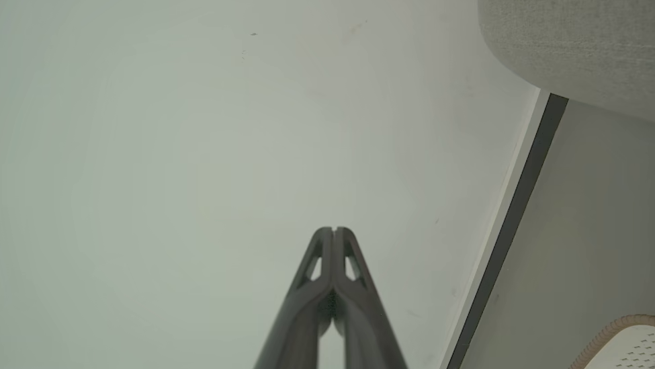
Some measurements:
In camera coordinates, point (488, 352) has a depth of 80 centimeters.
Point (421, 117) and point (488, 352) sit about 64 centimeters from each other.
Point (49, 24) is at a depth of 55 centimeters.
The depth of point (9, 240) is 69 centimeters.
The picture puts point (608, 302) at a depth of 50 centimeters.
